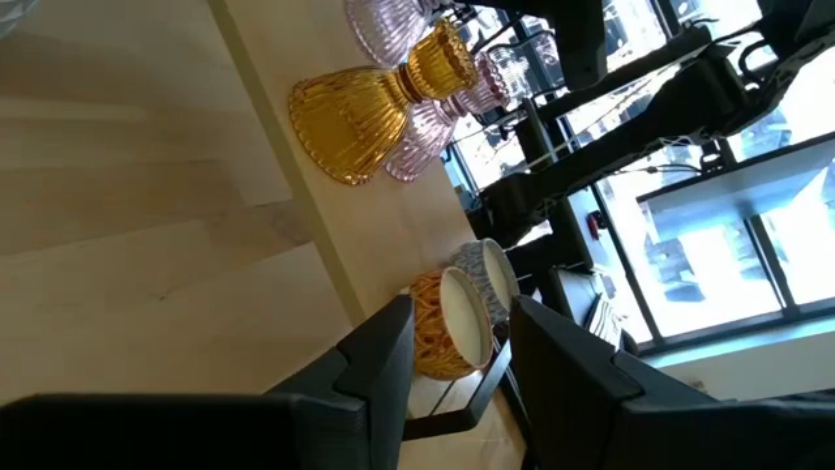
The sideways correction needed to align the end effector with the amber holder at (x=352, y=111) is 2 in to the left.
Depth-wise, along the approach, the amber holder at (x=352, y=111) lies in front of the fingers by 6 in.
